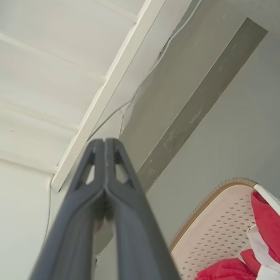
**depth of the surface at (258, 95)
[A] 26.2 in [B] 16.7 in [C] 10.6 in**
A

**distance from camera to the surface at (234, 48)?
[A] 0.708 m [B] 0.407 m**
A

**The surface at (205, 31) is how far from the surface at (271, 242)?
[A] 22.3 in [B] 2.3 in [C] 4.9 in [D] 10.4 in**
A

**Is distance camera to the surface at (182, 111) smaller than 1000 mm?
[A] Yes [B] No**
A

